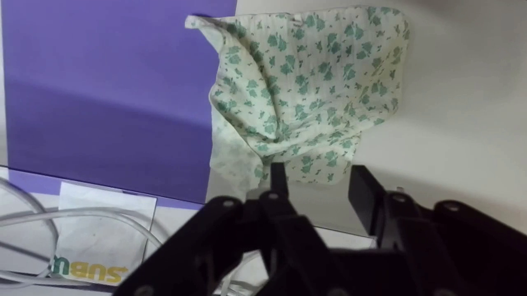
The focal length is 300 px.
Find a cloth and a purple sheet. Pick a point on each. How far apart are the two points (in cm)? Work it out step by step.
Cloth: pixel (317, 82), depth ≈ 41.9 cm
Purple sheet: pixel (103, 61), depth ≈ 38.0 cm
Offset across the image ≈ 27.6 cm
Depth offset = 41.9 − 38.0 = 3.9 cm
Straight-line distance = √(offset across the image² + depth offset²) = √(27.6² + 3.9²) = 27.9 cm
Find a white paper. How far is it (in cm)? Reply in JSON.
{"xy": [103, 230], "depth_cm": 43.8}
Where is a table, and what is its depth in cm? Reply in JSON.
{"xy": [461, 123], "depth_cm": 47.7}
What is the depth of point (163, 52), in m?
0.385
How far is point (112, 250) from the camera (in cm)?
44.9
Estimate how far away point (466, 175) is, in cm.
51.1
